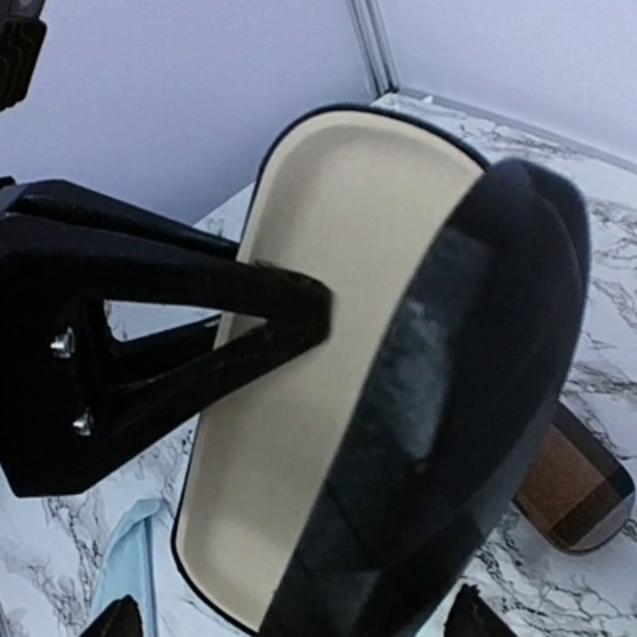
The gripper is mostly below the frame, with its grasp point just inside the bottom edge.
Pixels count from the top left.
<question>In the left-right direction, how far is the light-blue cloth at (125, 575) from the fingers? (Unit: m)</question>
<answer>0.119 meters to the left</answer>
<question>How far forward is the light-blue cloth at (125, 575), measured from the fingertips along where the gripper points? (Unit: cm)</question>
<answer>Approximately 20.0 centimeters</answer>
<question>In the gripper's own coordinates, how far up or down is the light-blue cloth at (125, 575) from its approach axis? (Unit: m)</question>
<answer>0.225 meters down</answer>
